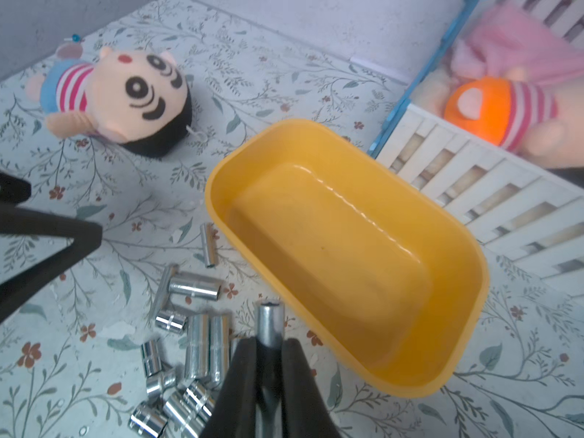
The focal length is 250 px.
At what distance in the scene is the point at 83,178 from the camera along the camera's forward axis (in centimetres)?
28.2

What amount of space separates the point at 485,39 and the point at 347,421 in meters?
0.446

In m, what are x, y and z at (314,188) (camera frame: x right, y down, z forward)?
(0.027, -0.037, 0.320)

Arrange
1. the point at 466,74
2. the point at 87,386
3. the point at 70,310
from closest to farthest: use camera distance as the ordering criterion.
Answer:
the point at 87,386, the point at 70,310, the point at 466,74

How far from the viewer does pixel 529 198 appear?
0.845ft

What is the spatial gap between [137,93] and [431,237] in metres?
0.335

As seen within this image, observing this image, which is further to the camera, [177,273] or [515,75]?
[515,75]

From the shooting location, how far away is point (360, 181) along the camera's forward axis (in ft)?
0.951

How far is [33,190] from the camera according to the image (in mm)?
264

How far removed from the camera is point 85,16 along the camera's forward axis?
0.462 metres

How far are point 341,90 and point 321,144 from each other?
19.2cm

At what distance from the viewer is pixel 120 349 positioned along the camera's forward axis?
21.1 cm

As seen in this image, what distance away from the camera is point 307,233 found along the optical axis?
29.0cm

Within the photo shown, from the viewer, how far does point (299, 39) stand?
1.707 ft

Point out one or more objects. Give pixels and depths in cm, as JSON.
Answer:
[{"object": "empty box", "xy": [299, 125], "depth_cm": 28.7}, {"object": "counter", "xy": [53, 409], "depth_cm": 18.3}]

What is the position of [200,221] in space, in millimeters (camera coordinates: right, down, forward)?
(-109, 3, 280)

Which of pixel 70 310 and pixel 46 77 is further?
pixel 46 77

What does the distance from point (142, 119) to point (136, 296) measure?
0.172 metres
